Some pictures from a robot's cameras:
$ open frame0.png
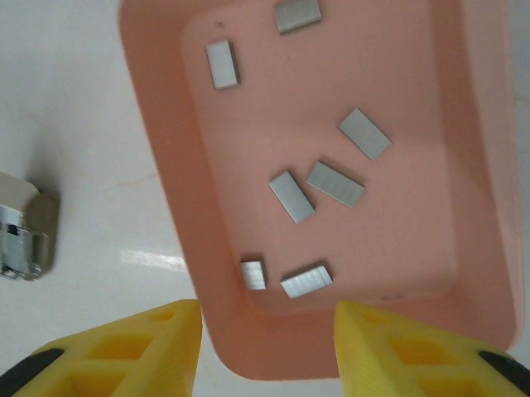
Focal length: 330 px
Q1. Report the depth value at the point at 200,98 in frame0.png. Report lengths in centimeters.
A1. about 16.6cm

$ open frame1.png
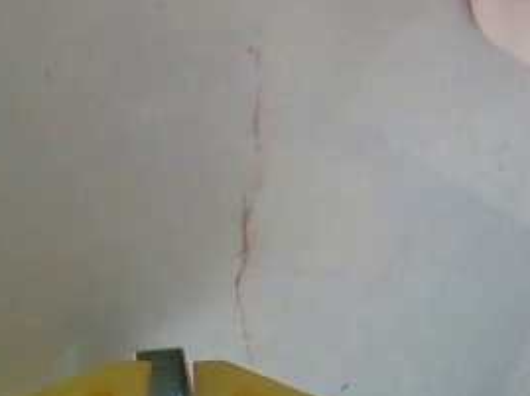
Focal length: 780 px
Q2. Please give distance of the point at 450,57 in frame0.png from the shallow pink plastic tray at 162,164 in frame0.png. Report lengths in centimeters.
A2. about 12.6cm

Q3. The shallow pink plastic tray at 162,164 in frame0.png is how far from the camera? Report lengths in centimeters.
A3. about 13.5cm

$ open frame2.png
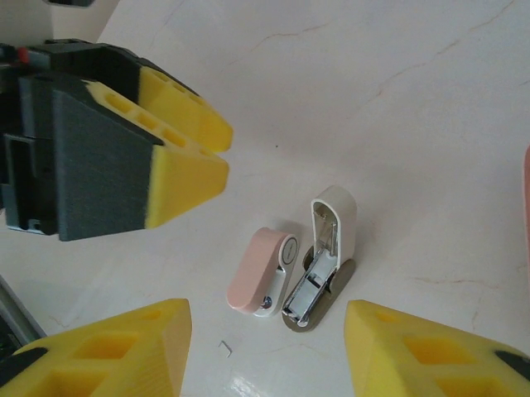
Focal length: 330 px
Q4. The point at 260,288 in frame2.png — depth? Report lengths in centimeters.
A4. about 22.2cm

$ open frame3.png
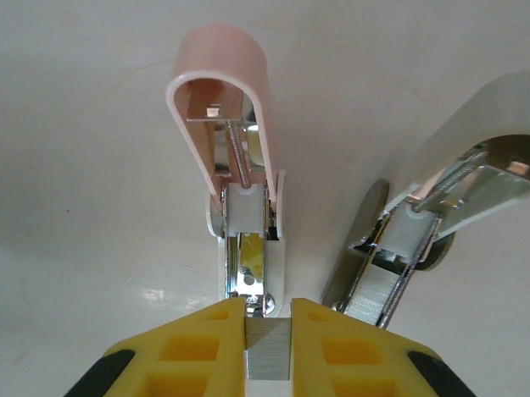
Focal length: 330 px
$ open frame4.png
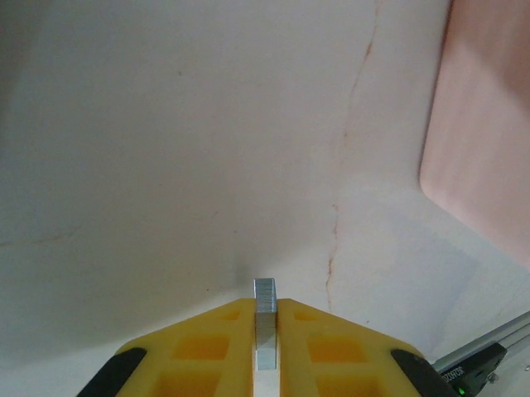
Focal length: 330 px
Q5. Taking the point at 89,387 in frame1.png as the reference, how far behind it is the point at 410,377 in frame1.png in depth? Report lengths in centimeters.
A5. about 8.6cm

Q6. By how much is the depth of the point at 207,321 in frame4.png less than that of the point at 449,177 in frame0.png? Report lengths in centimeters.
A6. 8.1cm

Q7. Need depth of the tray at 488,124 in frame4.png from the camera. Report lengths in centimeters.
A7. about 8.9cm

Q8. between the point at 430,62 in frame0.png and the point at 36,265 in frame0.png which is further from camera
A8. the point at 36,265 in frame0.png

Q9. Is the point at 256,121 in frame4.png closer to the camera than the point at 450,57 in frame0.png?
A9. yes

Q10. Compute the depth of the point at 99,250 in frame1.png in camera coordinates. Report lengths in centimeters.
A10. about 8.8cm

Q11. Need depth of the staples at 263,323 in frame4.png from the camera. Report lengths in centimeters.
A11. about 9.0cm

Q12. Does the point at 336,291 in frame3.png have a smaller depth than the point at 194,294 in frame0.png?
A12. yes

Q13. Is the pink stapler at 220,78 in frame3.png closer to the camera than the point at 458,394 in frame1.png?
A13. yes

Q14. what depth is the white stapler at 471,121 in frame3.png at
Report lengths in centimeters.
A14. about 7.0cm

